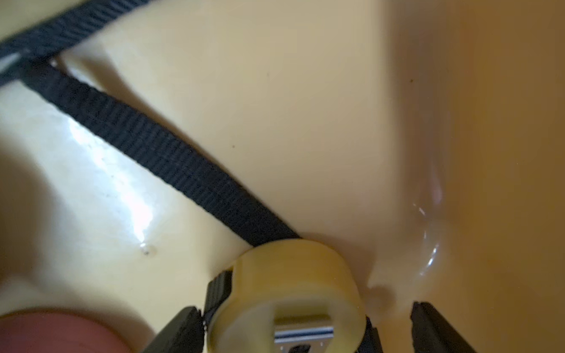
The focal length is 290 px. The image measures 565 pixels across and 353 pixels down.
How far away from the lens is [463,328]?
0.106 meters

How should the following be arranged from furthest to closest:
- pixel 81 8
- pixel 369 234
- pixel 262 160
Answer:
1. pixel 369 234
2. pixel 262 160
3. pixel 81 8

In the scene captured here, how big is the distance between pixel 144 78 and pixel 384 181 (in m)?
0.084

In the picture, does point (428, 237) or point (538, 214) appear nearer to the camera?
point (538, 214)

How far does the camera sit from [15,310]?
0.344 feet

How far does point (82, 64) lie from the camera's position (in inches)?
3.02

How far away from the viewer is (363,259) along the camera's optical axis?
0.120m

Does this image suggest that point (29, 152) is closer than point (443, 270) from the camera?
Yes

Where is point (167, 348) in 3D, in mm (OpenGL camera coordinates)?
(-30, -42, -79)

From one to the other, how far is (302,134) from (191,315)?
64 mm

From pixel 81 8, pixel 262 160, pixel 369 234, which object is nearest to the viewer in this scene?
pixel 81 8

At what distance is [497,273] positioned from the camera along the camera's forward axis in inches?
3.74

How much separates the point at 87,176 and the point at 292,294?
0.226 feet

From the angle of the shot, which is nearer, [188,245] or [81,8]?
[81,8]

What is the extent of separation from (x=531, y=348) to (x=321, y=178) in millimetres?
81

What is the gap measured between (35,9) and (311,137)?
74 mm

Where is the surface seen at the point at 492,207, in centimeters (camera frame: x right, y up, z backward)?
(7.2, -1.0, -9.2)

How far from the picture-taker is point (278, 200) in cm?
10.2

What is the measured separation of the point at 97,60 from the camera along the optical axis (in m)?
0.077

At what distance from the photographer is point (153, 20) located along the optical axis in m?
0.074

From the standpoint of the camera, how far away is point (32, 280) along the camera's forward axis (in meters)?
0.101

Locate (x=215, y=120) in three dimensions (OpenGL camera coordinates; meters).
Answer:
(-0.019, 0.016, -0.087)

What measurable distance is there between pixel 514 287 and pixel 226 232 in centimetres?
9.9
